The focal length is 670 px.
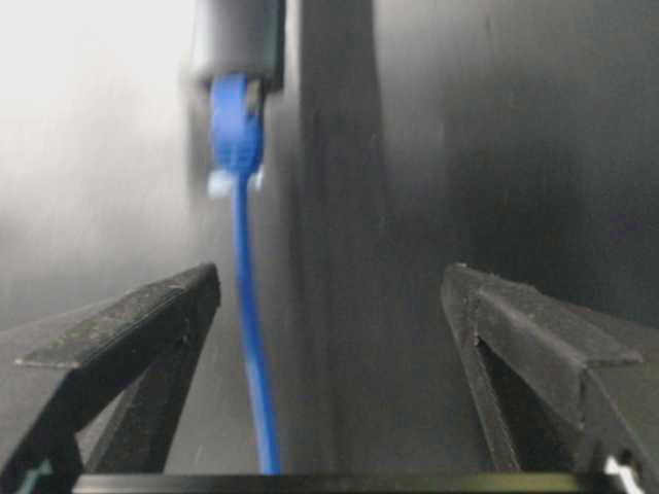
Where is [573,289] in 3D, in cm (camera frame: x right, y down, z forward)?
(8.2, 1.1, 22.0)

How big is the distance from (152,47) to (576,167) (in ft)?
0.535

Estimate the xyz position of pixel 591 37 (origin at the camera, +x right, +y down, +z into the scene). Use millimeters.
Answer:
(95, -78, 237)

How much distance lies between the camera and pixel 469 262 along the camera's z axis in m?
0.226

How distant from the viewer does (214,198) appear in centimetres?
24.3

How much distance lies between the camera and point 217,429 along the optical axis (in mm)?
227

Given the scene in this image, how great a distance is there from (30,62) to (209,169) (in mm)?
87

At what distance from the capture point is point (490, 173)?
0.759 feet

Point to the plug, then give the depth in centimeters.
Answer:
(238, 128), 20.1 centimeters

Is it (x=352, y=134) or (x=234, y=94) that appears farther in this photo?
(x=352, y=134)

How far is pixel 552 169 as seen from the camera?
0.229 m

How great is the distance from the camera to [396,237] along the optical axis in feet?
0.759

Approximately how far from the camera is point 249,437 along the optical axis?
22.5cm

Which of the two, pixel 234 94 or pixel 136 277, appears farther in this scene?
pixel 136 277

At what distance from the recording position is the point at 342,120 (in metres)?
0.242

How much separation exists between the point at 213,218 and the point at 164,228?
0.019 metres

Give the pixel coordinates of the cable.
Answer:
(248, 310)

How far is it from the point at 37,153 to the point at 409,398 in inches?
6.53
